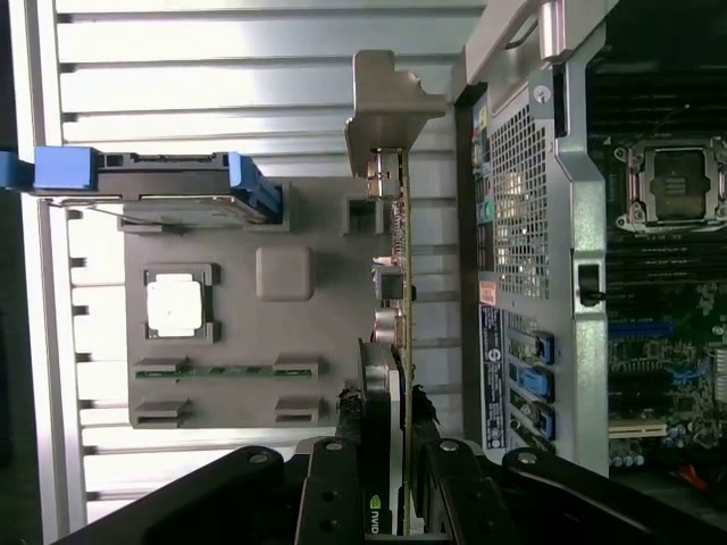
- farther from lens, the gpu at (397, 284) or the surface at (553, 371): the surface at (553, 371)
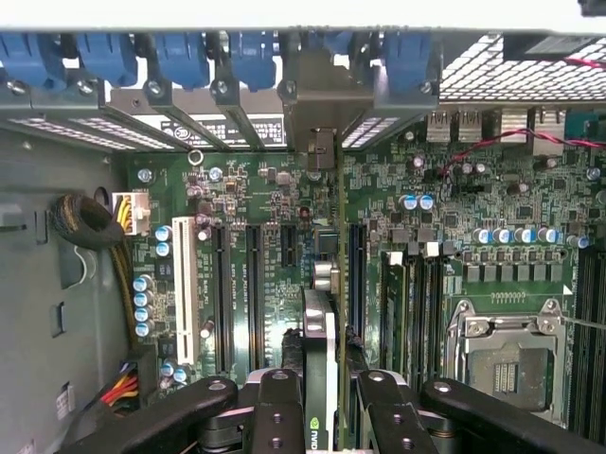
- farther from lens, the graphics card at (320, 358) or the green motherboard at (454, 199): the green motherboard
